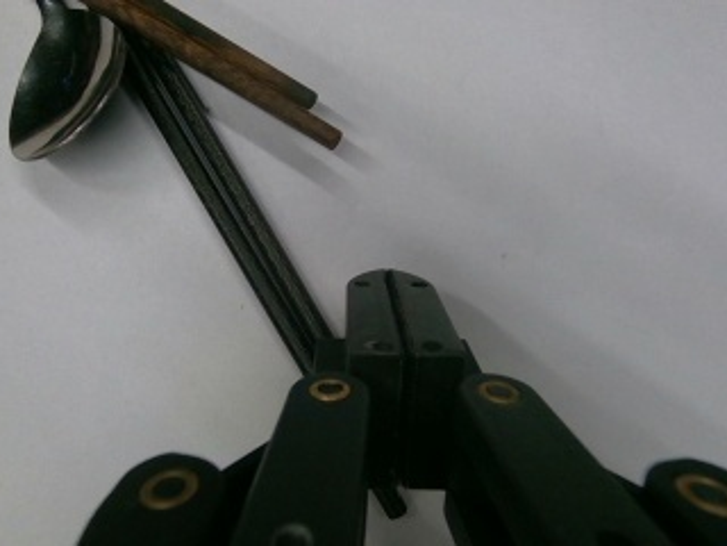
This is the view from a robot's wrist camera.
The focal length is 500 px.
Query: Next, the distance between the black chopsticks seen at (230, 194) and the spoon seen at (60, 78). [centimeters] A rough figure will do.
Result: 4
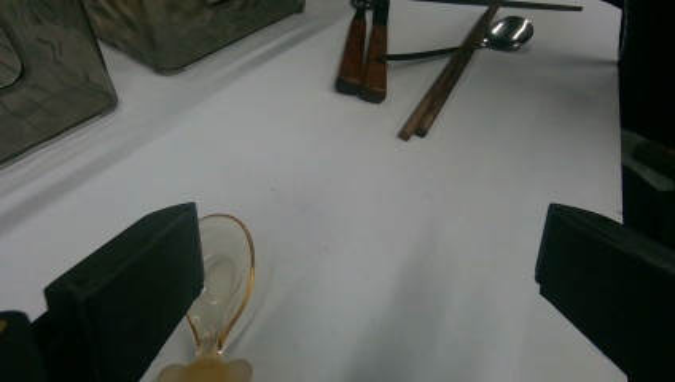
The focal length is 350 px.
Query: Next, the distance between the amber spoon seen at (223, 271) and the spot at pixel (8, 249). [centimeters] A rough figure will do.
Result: 8
